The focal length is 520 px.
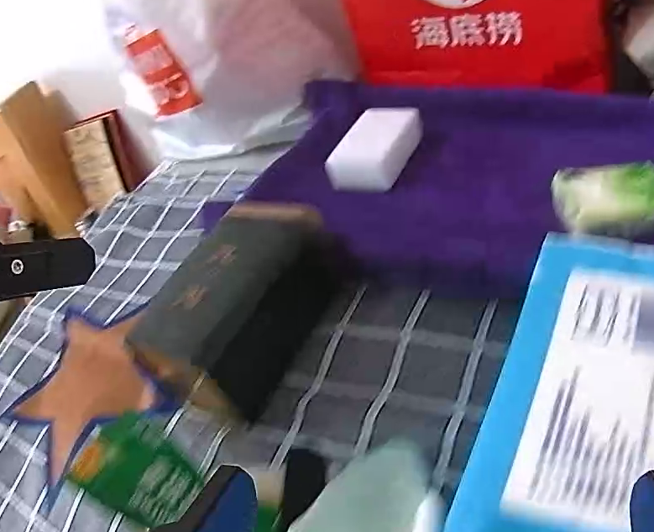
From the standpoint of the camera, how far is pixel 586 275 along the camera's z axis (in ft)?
0.677

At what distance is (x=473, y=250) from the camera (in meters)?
0.275

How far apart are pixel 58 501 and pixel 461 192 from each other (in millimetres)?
359

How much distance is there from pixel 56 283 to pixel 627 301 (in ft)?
0.763

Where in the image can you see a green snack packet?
(139, 476)

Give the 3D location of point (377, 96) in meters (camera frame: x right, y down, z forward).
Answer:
(0.042, -0.160, 0.470)

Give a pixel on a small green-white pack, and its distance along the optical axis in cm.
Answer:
[618,198], 27.4 cm

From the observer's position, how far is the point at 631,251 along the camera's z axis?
20.6 centimetres

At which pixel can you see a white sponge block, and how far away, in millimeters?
(374, 150), 395 millimeters

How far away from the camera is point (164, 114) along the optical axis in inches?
20.11

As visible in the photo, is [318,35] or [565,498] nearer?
[565,498]

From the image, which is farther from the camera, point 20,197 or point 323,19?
point 20,197

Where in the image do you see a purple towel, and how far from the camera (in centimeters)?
[500,165], 38.1 centimeters

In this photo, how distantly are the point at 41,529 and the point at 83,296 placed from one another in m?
0.226

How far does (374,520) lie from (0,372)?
0.404 m

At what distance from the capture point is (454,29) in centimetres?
40.0

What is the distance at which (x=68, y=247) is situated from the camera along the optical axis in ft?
0.618

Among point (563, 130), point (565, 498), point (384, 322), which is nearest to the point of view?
point (565, 498)

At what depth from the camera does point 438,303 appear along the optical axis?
301mm

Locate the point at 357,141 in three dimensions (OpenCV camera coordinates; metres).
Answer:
(0.022, -0.100, 0.409)

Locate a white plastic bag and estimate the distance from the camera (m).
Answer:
(198, 13), 0.405 m

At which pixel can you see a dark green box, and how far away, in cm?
(240, 308), 27.0 cm

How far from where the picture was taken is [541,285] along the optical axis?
21.3 centimetres
